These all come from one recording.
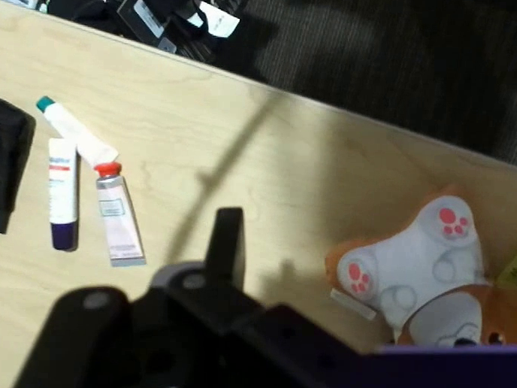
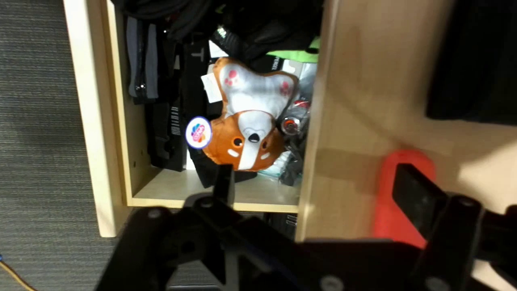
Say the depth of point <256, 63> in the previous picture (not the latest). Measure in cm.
115.2 cm.
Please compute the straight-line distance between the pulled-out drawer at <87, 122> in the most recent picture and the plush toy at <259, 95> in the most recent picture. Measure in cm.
17.9 cm.
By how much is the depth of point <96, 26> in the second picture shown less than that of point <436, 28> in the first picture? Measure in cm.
77.2 cm.
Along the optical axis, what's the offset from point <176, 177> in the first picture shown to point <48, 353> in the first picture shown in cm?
-31.6 cm.
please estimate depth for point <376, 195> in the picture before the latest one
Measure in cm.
37.4 cm.
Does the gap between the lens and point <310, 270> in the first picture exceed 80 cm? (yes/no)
No.
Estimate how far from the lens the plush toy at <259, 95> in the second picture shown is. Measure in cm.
32.9 cm.
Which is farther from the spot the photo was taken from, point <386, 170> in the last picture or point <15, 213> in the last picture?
Point <15, 213> in the last picture.
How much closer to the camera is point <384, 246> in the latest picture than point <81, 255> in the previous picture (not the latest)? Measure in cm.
34.9 cm.
